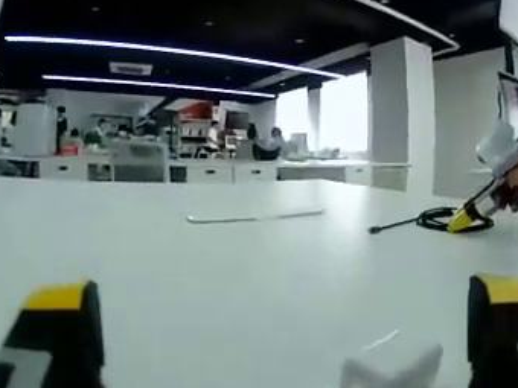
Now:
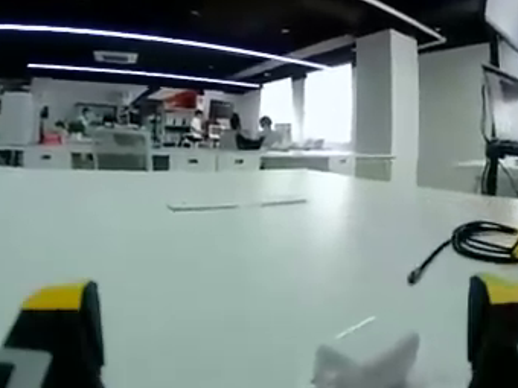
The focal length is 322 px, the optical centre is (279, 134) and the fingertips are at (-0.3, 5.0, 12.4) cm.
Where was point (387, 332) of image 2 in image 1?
[412, 344]
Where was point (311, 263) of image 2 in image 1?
[330, 276]
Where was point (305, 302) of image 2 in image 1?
[327, 315]
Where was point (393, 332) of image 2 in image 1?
[418, 344]
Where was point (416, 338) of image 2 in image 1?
[440, 349]
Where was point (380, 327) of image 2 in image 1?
[404, 340]
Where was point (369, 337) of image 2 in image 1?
[394, 349]
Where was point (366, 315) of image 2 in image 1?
[391, 328]
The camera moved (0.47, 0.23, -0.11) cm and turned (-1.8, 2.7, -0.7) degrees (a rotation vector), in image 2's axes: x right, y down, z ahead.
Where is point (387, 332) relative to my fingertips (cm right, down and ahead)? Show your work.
Match in image 1: (412, 344)
Lens distortion: too large to triangulate
Depth ≈ 13.4 cm
Right of the camera ≈ 5.5 cm
Down from the camera ≈ 10.1 cm
From the fingertips = (right, down, depth) - fingertips = (5.5, 10.1, 13.4) - (-0.3, 5.0, 12.4) = (5.8, 5.1, 1.0) cm
Between the fingers? no
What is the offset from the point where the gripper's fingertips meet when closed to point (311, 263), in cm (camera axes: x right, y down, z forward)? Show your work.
Match in image 1: (330, 276)
Lens distortion: too large to triangulate
Depth ≈ 33.2 cm
Right of the camera ≈ 3.6 cm
Down from the camera ≈ 14.2 cm
From the fingertips = (right, down, depth) - fingertips = (3.6, 14.2, 33.2) - (-0.3, 5.0, 12.4) = (3.9, 9.2, 20.8) cm
Between the fingers? no
